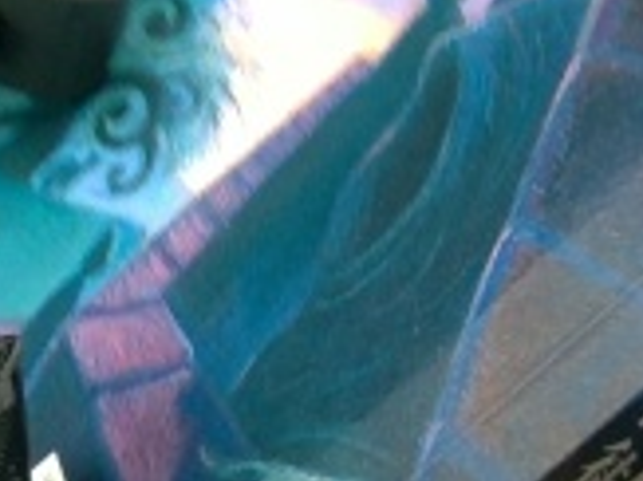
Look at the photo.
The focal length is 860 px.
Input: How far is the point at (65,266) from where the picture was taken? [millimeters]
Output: 131 millimeters.
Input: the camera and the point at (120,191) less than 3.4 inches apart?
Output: No.
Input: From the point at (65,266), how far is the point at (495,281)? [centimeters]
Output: 7.0 centimeters.
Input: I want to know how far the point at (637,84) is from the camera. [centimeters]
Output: 9.7 centimeters.
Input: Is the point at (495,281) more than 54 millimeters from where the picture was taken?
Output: Yes.
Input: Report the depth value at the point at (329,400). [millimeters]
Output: 91 millimeters.
